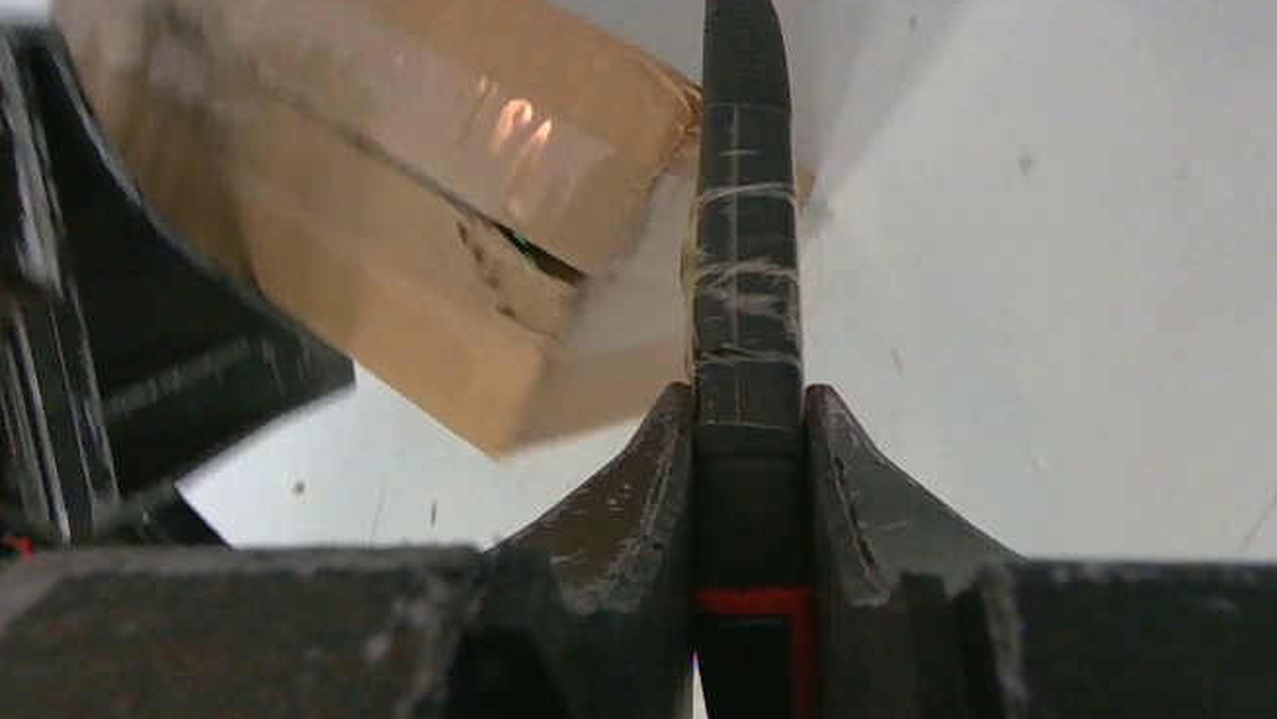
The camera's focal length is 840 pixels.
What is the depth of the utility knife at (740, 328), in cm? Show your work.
Real span: about 1.6 cm
Edges: (693, 330), (799, 327)
Apparent span = sqrt((799 - 693)^2 + (330 - 327)^2) = 106 px
Distance = focal length * real span / apparent span = 840 * 1.6 / 106 = 12.7 cm
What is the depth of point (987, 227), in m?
0.278
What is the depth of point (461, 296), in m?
0.191
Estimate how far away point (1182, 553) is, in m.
0.262
